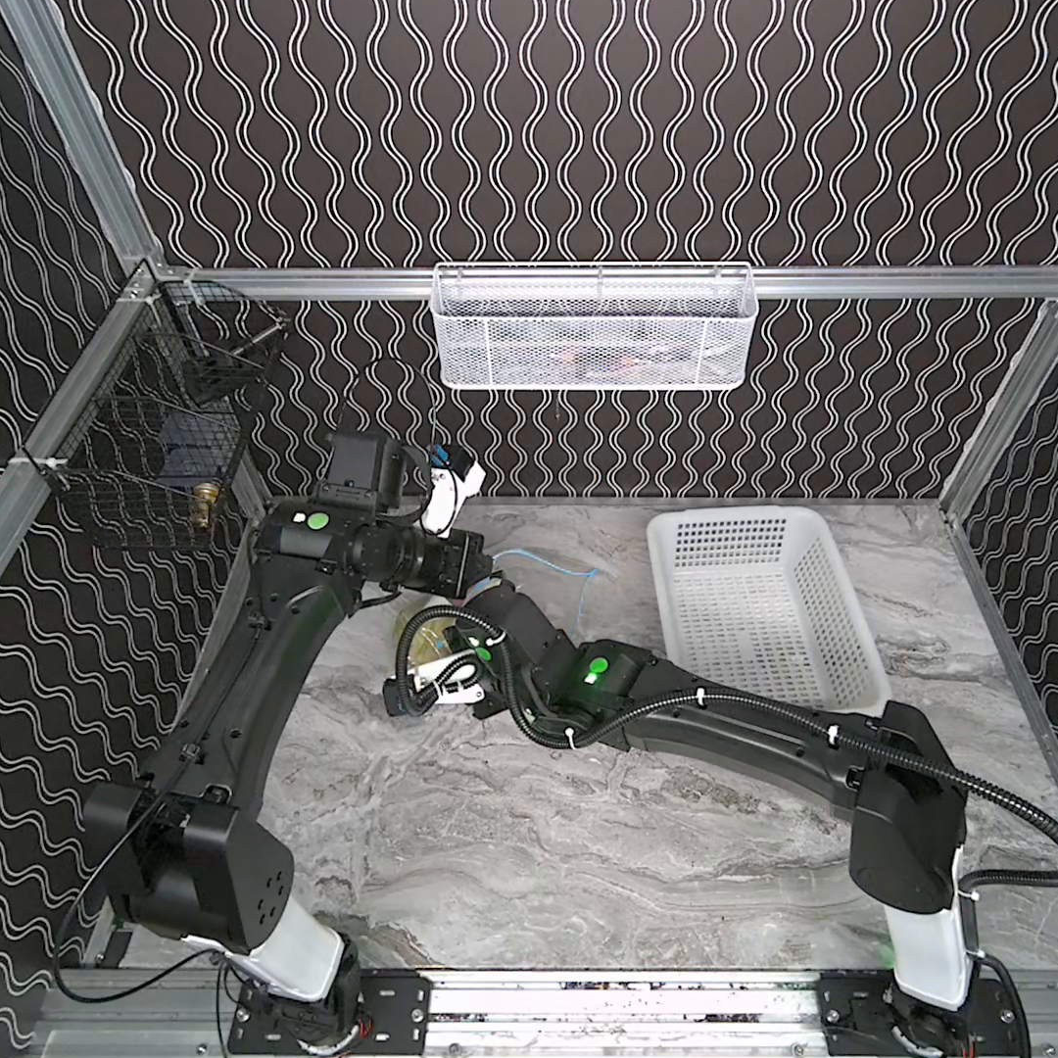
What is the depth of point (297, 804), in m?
0.905
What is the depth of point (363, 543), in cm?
56.0
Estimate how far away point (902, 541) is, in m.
1.174
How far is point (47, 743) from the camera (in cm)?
76.9
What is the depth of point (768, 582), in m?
1.113
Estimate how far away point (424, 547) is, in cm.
67.7
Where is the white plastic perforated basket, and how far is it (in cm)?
(758, 601), 109.6 cm
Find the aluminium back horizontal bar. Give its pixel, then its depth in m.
(170, 280), 0.925 m
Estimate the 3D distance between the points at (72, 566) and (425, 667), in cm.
43.6
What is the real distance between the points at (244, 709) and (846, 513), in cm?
102.7
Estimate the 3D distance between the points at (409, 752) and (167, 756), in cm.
52.1
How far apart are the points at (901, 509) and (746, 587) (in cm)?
32.6
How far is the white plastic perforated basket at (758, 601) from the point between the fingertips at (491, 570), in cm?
47.9
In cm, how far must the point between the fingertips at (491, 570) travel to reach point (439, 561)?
11.0
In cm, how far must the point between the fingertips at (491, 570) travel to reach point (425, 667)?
14.3
